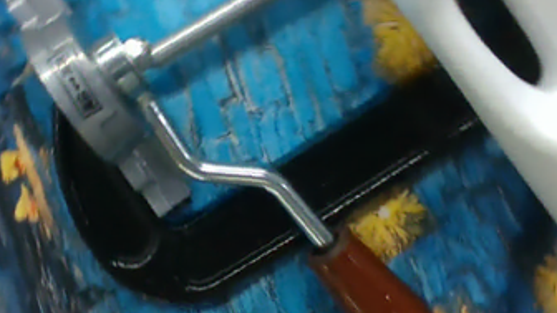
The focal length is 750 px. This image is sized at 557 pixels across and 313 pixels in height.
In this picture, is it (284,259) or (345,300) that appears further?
(284,259)

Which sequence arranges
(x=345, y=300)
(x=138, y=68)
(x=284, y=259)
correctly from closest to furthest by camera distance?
(x=138, y=68)
(x=345, y=300)
(x=284, y=259)

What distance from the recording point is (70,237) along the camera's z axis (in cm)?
40.9

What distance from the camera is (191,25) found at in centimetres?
38.0

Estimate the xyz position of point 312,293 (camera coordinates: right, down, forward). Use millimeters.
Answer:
(19, 78, 429)

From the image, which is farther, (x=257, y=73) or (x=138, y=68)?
(x=257, y=73)

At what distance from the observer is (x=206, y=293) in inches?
16.24

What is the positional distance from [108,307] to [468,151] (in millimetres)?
219

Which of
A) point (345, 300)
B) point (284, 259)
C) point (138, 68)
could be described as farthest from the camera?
point (284, 259)

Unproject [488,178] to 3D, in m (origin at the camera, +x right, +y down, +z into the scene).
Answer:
(0.117, 0.012, 0.432)

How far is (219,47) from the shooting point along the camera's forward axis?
1.329ft

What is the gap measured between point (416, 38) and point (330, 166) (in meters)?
0.085

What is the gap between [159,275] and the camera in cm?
40.6

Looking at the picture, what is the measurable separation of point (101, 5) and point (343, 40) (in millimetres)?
133

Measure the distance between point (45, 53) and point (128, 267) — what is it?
0.134m

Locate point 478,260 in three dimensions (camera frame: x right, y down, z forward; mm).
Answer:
(112, 59, 438)

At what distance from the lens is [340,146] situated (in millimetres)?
409

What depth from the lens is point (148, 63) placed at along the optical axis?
35.3 centimetres

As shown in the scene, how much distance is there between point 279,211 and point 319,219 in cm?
2.3

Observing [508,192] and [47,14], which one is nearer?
[47,14]

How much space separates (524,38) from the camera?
39.2cm

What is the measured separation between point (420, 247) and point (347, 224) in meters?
0.044

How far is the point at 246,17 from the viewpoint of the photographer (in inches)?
15.93
